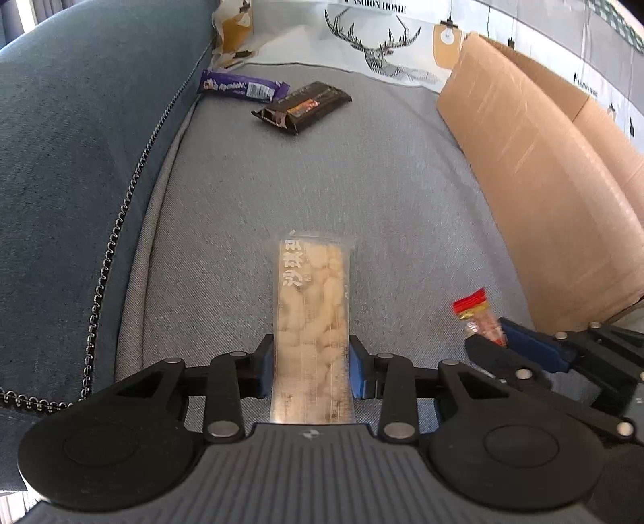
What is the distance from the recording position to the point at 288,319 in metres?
0.143

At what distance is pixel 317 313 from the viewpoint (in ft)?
0.476

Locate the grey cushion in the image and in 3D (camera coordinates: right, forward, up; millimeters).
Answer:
[362,181], at (43, 251, 77)

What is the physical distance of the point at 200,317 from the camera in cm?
18.0

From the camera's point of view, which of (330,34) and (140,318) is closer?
(140,318)

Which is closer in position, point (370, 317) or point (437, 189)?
point (370, 317)

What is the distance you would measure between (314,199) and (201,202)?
0.091 meters

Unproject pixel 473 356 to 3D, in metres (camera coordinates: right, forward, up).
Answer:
(0.093, 0.151, -0.051)

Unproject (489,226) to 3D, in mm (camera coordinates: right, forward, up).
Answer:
(169, 250, 41)

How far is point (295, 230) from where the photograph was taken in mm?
219

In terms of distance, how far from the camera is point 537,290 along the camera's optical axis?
20.3 centimetres

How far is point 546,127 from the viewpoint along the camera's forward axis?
0.169m

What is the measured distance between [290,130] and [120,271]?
0.661 ft

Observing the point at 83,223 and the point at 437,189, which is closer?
the point at 83,223

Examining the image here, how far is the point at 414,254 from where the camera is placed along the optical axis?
0.220m

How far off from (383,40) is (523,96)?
0.367m

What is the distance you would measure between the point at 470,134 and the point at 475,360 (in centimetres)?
26.1

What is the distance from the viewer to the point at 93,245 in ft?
0.438

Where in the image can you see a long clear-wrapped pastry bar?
(312, 306)
